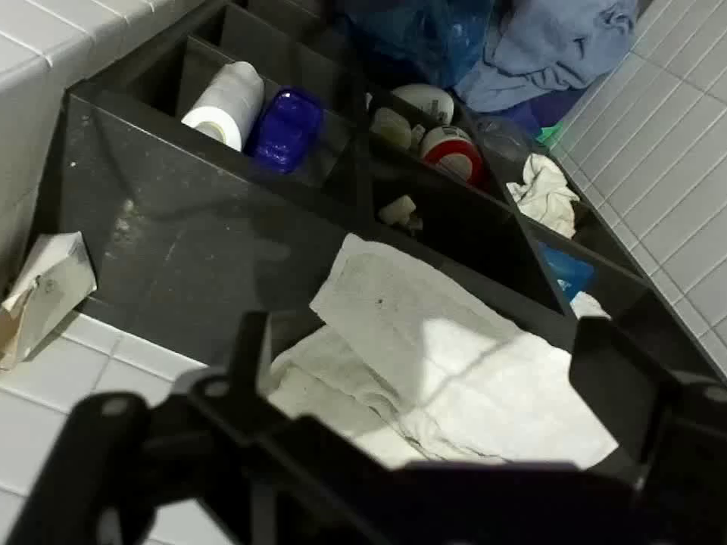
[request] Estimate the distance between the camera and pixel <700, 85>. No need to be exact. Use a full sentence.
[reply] Relative to the camera, pixel <700, 85> sits at a depth of 97 cm.
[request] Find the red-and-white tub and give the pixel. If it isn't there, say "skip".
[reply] <456, 155>
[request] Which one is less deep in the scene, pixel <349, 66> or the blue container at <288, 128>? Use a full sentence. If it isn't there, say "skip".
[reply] For pixel <349, 66> versus the blue container at <288, 128>, closer to the camera is the blue container at <288, 128>.
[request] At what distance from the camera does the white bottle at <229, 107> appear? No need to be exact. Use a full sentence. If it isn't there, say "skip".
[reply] By my estimate, the white bottle at <229, 107> is 55 cm from the camera.
